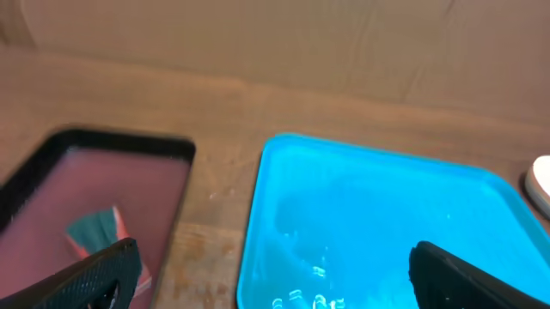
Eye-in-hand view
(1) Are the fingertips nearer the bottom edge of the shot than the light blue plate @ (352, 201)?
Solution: Yes.
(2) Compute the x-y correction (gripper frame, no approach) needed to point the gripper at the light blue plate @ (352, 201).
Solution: Right by 11.1 centimeters, down by 16.2 centimeters.
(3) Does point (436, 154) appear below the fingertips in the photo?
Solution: No.
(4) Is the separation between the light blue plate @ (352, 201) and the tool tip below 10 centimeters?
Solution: No.
